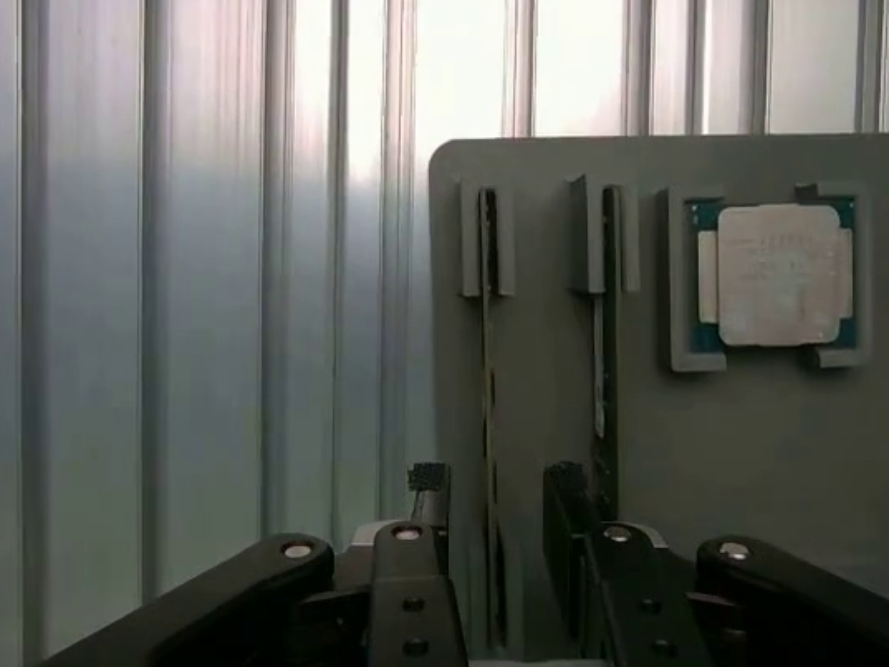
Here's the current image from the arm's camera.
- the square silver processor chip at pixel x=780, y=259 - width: 3.9 cm.
